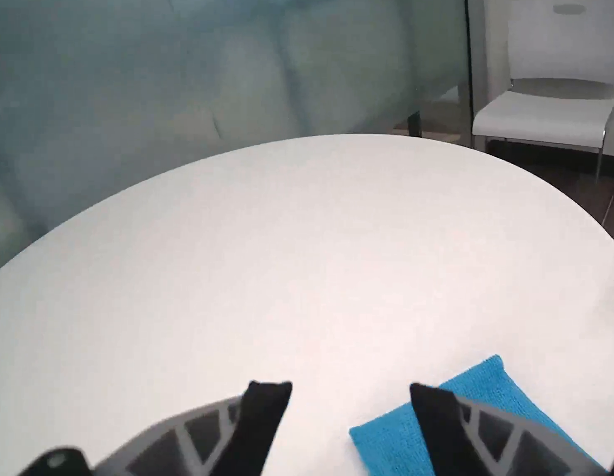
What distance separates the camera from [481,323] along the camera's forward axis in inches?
12.30

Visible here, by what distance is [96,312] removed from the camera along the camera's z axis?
0.47 m

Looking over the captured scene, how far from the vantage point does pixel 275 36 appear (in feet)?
3.53

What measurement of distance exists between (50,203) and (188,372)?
25.53 inches

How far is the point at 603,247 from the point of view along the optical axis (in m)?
0.34

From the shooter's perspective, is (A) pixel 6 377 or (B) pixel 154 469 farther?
(A) pixel 6 377

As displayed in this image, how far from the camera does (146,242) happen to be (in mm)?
583

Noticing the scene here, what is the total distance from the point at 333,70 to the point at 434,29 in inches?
23.59

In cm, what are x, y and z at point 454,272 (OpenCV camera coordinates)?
(14.0, 3.1, 37.1)

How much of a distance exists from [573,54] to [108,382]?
178.5 centimetres

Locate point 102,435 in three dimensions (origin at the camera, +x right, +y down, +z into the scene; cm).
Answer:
(-17.3, 16.1, 31.6)

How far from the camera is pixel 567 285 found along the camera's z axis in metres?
0.32

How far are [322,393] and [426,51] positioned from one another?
1.58 metres

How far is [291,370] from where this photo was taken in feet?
1.06

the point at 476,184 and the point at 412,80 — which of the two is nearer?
the point at 476,184

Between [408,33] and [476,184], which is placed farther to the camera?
[408,33]

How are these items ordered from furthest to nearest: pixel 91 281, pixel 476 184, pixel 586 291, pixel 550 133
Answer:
pixel 550 133, pixel 91 281, pixel 476 184, pixel 586 291

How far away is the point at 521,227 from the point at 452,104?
5.699ft

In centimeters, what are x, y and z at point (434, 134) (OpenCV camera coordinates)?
(66.6, -55.8, 210.7)

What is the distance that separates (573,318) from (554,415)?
93mm

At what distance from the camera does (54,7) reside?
0.72 metres

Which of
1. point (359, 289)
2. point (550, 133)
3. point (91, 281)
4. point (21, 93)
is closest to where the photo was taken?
point (359, 289)

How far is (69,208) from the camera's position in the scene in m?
0.84
